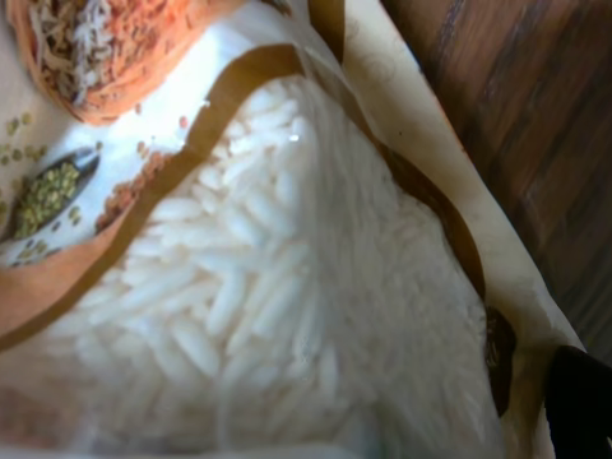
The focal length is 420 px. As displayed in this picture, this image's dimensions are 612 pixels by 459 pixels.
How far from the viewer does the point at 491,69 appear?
79 millimetres

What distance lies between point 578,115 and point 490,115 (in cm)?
1.7

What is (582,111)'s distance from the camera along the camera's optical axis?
0.081 metres

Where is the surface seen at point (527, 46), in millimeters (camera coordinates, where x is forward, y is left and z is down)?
(77, -41, -34)

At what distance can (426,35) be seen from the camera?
0.077 m

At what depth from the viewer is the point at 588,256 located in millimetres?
93

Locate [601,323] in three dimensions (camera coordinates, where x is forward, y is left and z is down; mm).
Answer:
(99, -70, 22)

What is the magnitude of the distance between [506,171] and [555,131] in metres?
0.011

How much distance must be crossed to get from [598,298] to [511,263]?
3.1 centimetres

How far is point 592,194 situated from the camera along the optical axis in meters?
0.087

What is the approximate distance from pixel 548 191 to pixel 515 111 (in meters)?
0.019

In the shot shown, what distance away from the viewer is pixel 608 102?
0.080 meters

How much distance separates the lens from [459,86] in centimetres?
8.0

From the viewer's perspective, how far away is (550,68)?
7.8 cm

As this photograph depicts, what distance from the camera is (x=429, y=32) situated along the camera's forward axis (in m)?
0.077

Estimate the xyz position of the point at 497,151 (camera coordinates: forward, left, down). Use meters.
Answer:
(0.085, -0.039, -0.016)
